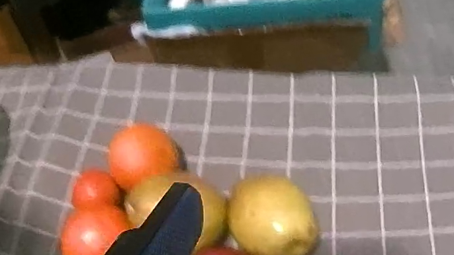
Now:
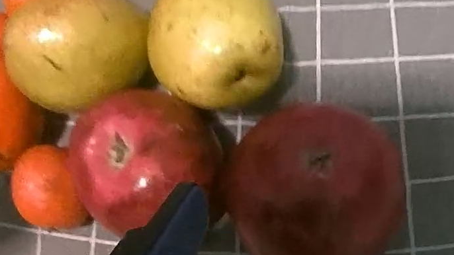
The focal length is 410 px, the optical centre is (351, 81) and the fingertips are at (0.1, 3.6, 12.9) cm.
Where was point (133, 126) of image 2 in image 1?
out of view
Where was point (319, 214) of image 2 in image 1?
out of view
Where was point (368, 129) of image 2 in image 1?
out of view
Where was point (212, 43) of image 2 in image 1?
[279, 226]
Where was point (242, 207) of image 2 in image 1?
out of view
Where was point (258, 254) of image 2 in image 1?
out of view
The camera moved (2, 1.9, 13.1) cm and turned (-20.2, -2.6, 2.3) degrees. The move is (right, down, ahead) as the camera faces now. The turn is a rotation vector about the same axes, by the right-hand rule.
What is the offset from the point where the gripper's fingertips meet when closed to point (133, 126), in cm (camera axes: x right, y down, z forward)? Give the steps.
In image 1: out of view, so can't triangulate
Estimated depth ≈ 13.9 cm
Right of the camera ≈ -8.3 cm
Down from the camera ≈ 1.7 cm
From the fingertips = (right, down, depth) - fingertips = (-8.3, 1.7, 13.9) - (0.1, 3.6, 12.9) = (-8.4, -1.9, 1.0) cm
Between the fingers? no
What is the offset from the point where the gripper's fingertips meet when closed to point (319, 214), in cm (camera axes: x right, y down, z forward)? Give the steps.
In image 1: out of view, so can't triangulate
Estimated depth ≈ 12.7 cm
Right of the camera ≈ -1.1 cm
Down from the camera ≈ 4.3 cm
From the fingertips = (right, down, depth) - fingertips = (-1.1, 4.3, 12.7) - (0.1, 3.6, 12.9) = (-1.2, 0.7, -0.2) cm
Between the fingers? yes
